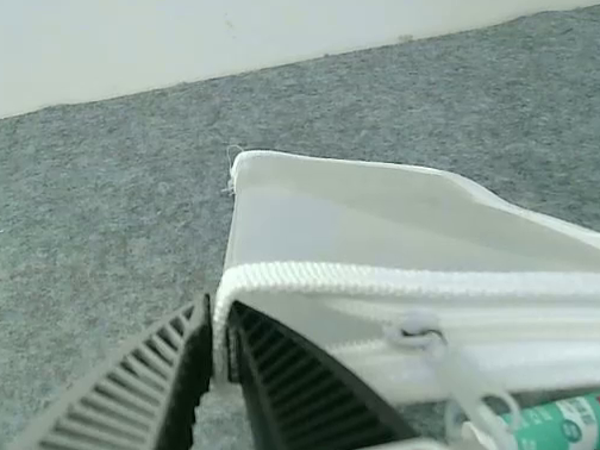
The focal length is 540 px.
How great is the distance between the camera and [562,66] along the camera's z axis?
0.325 meters

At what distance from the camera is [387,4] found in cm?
37.9

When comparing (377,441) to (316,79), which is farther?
(316,79)

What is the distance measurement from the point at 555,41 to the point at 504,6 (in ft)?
0.191

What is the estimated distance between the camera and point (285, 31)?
0.379 metres

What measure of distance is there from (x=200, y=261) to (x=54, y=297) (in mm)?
75

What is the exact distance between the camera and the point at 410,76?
332 millimetres

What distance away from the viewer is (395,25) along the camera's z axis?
0.383 metres

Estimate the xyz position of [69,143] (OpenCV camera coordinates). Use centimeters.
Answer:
(-15.3, -5.4, 34.8)

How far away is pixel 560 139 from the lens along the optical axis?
0.290m

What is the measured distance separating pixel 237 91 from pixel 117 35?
0.319 ft

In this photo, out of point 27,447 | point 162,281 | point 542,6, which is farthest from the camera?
point 542,6

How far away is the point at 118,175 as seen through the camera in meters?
0.327

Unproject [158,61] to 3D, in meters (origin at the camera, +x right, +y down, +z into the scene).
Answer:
(-0.102, -0.118, 0.380)

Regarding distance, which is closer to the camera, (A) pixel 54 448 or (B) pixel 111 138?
(A) pixel 54 448

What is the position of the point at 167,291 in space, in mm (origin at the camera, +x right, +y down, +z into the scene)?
(-67, 33, 269)

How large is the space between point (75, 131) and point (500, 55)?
27.7cm

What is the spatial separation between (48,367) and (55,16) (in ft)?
0.814

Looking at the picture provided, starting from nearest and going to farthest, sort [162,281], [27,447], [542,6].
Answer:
1. [27,447]
2. [162,281]
3. [542,6]

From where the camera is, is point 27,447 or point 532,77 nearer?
point 27,447

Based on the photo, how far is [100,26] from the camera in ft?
1.201

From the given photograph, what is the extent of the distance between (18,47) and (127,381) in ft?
1.167

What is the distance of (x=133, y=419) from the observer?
3.42 inches
